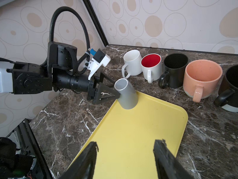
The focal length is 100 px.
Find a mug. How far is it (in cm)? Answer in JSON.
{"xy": [127, 95], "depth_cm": 35.3}
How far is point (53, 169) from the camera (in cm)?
35.9
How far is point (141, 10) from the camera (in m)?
0.530
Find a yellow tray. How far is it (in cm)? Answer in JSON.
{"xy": [129, 131], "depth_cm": 34.8}
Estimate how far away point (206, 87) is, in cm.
28.0
